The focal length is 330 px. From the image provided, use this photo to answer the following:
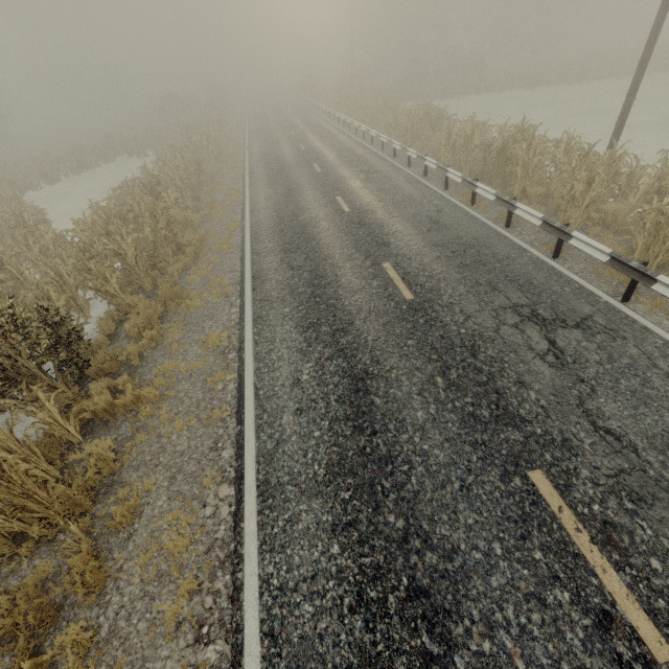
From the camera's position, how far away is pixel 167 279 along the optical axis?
32.8ft

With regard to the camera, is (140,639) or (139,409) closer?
(140,639)

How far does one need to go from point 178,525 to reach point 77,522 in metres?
1.58

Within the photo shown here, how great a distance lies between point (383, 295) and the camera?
759 cm

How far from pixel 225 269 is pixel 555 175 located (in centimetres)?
1019

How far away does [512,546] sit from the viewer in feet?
12.0

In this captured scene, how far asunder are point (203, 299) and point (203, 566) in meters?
6.52

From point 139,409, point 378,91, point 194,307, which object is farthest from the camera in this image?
point 378,91

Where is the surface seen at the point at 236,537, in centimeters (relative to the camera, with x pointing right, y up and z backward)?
(-125, -260, -427)

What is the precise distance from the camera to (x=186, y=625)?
146 inches

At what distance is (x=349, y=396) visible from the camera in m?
5.55

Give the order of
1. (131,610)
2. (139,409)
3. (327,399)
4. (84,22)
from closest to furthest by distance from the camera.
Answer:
(131,610)
(327,399)
(139,409)
(84,22)

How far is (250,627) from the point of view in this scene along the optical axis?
11.5 feet

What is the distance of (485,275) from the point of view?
7723mm

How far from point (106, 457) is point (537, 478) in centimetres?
609

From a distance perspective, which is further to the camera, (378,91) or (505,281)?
(378,91)

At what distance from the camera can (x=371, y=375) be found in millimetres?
5809

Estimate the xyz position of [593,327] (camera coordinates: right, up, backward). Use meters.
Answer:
(4.69, 0.12, -6.06)

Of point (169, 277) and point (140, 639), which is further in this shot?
point (169, 277)

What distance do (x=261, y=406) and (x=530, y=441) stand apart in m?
4.09

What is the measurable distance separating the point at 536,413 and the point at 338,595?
11.6 feet

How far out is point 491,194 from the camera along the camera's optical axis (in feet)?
32.3

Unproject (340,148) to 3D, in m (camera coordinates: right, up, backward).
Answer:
(0.34, 10.93, -19.70)
